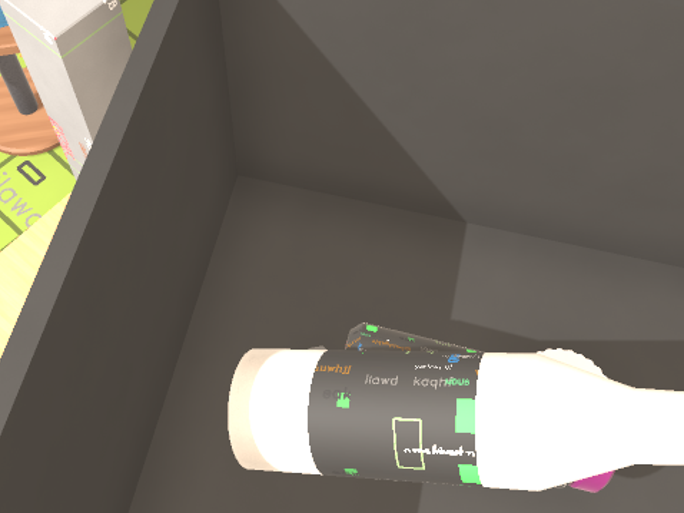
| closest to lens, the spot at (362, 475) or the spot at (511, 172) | The spot at (362, 475) |
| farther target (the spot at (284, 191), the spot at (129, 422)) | The spot at (284, 191) |
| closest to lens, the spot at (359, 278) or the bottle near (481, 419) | The bottle near (481, 419) |
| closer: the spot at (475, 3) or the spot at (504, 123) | The spot at (475, 3) |
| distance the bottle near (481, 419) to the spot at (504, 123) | 201 millimeters |
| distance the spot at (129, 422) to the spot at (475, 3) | 279 millimeters |
